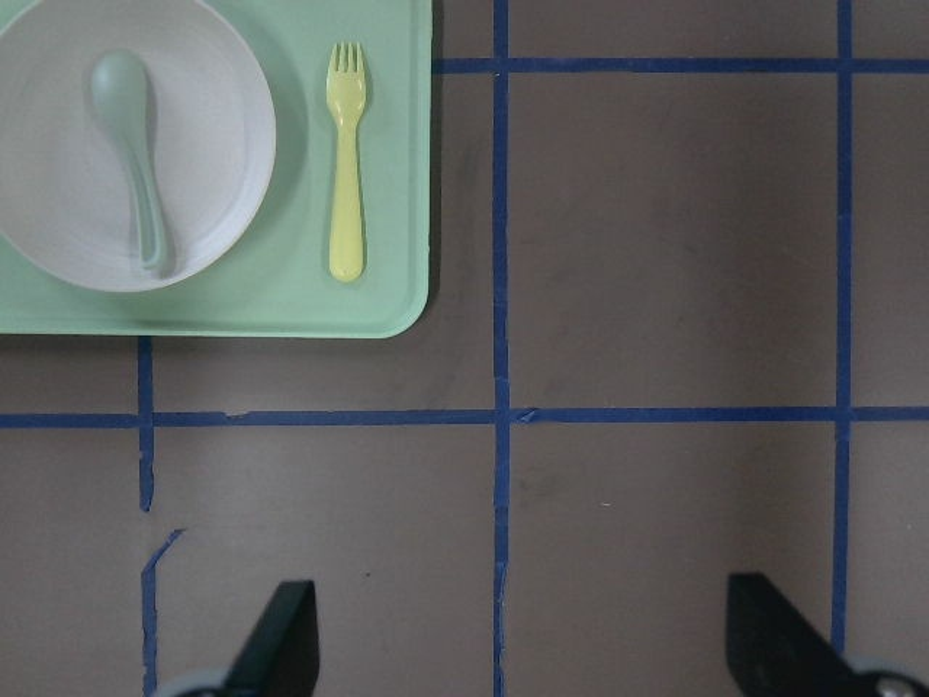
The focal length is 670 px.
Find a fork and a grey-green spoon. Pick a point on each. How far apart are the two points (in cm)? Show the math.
Fork: pixel (346, 90), depth ~ 44.5 cm
Grey-green spoon: pixel (118, 79), depth ~ 44.1 cm
Offset in the image plane ~ 14.9 cm
Depth offset = 44.5 - 44.1 = 0.4 cm
Total distance = sqrt(offset in the image plane**2 + depth offset**2) = sqrt(14.9**2 + 0.4**2) = 14.9 cm
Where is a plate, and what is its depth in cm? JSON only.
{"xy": [66, 214], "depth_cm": 45.0}
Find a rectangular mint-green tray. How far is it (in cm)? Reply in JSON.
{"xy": [272, 286], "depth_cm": 45.7}
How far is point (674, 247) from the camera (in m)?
0.463
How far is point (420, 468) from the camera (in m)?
0.468
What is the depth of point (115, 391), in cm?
46.0
